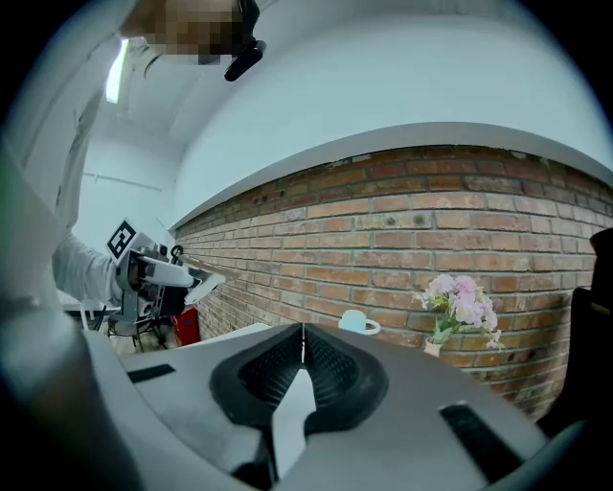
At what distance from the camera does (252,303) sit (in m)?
0.693

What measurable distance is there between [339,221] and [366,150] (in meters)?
0.250

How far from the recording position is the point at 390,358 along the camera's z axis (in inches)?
2.31

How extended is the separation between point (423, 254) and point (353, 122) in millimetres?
427

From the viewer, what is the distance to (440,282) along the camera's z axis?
23.4 centimetres

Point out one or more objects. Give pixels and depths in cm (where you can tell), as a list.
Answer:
- mug (356,324): 34.5 cm
- metal bar (203,268)

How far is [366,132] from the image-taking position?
1.042 ft

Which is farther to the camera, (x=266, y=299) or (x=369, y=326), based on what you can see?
(x=266, y=299)

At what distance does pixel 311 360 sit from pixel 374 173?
20.52 inches

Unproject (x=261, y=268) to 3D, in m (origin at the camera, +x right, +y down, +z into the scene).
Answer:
(-0.218, 0.103, 0.670)

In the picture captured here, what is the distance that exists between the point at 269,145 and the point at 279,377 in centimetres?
68.3

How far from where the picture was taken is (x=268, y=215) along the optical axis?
675 millimetres

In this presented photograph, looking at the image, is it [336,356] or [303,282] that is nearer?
[336,356]

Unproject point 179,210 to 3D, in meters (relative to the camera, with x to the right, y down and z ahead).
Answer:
(-1.480, -0.426, 1.327)

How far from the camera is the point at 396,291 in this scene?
0.373m

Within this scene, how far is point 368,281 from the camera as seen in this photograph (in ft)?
1.376

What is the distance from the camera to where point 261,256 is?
679 mm

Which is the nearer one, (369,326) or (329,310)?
(369,326)
